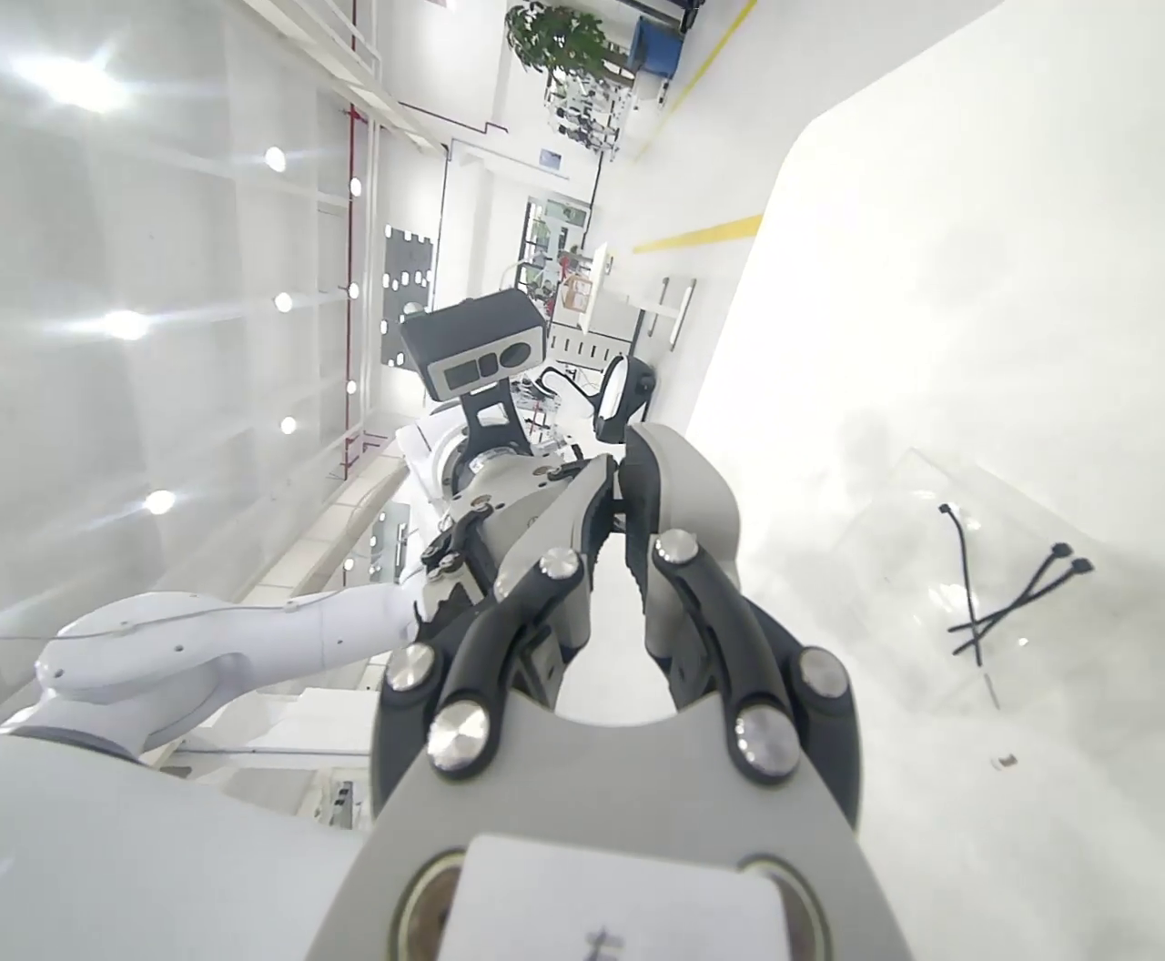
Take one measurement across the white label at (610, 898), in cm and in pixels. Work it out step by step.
Physical size ≈ 3.4 cm
Endpoints: (455, 898), (779, 898)
Size in pixels = 779 - 455 = 324 px
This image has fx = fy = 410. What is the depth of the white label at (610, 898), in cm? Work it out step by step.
Depth = focal length * physical size / size in pixels = 410 * 3.4 / 324 = 4.3 cm
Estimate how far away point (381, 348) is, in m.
6.860
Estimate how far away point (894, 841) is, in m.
0.217
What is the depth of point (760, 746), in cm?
5.5
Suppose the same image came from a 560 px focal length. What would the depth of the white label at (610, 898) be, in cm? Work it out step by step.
Depth = focal length * physical size / size in pixels = 560 * 3.4 / 324 = 5.9 cm
